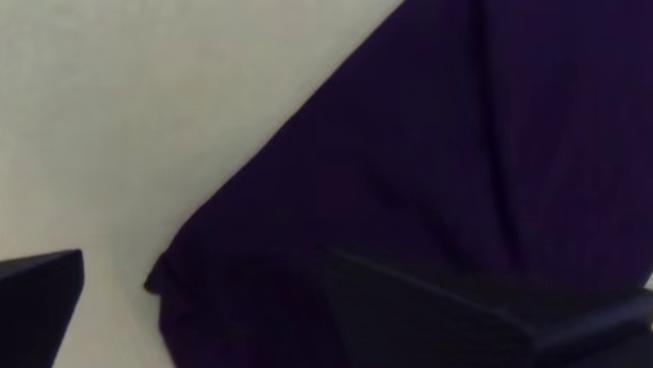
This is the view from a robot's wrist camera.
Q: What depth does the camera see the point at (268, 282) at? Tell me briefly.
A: Looks like 18.6 centimeters.
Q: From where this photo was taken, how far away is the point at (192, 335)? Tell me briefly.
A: Close to 18.0 centimeters.
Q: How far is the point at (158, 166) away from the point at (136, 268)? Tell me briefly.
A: I get 4.9 centimeters.
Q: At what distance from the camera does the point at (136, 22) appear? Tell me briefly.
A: Roughly 20.0 centimeters from the viewpoint.
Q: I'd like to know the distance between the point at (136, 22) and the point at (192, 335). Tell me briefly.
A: ~15.6 centimeters
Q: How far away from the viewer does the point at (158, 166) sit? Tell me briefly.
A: Approximately 19.3 centimeters.
